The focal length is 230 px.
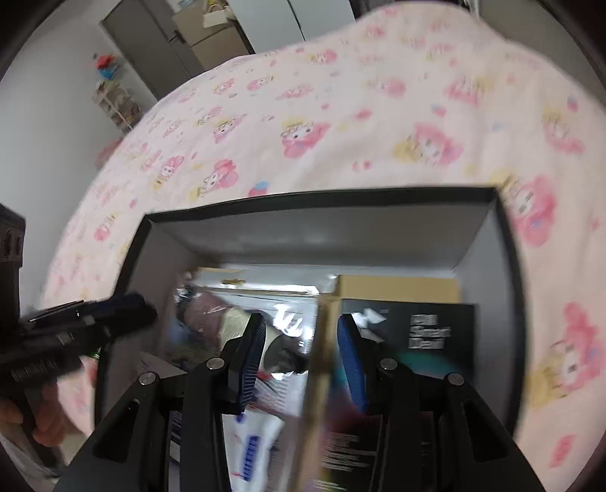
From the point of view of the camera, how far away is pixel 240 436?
4.79 inches

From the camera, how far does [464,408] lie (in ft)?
0.164

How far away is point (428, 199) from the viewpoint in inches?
4.55

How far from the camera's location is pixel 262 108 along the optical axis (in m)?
0.411

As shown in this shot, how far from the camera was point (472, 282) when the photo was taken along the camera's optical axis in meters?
0.140

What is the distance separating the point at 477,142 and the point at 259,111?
1.320 ft

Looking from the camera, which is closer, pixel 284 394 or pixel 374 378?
pixel 374 378

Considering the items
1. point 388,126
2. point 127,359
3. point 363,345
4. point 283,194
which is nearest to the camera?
point 363,345

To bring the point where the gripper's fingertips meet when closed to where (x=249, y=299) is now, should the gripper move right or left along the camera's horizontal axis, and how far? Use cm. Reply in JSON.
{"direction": "left", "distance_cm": 4.4}

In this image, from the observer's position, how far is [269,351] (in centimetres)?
16.0

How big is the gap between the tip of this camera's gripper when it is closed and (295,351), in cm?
4.3

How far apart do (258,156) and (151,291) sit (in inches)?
9.59

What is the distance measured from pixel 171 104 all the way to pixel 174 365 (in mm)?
1023

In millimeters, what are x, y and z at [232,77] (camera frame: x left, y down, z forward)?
(227, -613, 585)

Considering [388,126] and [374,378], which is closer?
[374,378]

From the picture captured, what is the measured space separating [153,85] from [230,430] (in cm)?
326.8

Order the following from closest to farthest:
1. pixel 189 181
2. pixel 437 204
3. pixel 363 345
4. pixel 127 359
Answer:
pixel 363 345
pixel 437 204
pixel 127 359
pixel 189 181

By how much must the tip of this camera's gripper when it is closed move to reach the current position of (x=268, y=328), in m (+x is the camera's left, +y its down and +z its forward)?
(0.025, 0.016, 0.040)

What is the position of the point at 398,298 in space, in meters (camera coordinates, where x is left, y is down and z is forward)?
(-0.075, 0.030, 0.165)

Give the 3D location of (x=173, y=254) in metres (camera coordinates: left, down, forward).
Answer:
(0.142, -0.004, 0.236)

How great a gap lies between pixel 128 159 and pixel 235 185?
2.128 ft

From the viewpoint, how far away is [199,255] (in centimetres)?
25.8

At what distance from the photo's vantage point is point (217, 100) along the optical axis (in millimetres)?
538

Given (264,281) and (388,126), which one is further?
(388,126)

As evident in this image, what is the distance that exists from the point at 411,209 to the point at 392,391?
0.337 ft

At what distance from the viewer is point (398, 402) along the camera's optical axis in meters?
0.056

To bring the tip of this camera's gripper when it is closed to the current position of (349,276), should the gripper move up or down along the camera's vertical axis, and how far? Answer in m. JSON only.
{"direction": "up", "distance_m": 0.022}
